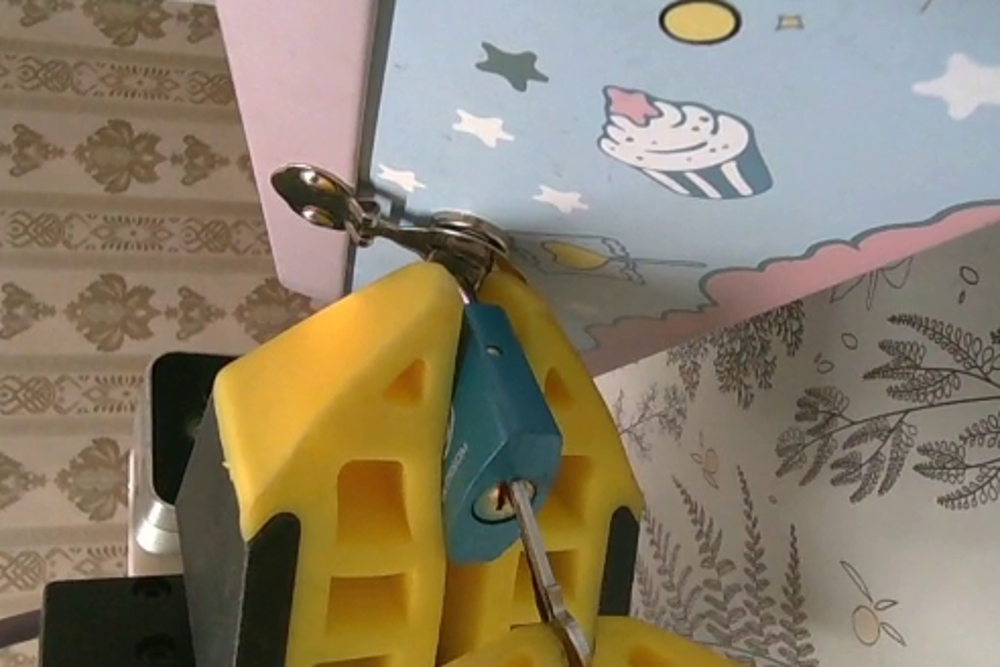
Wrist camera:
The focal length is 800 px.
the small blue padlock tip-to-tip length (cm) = 2.8
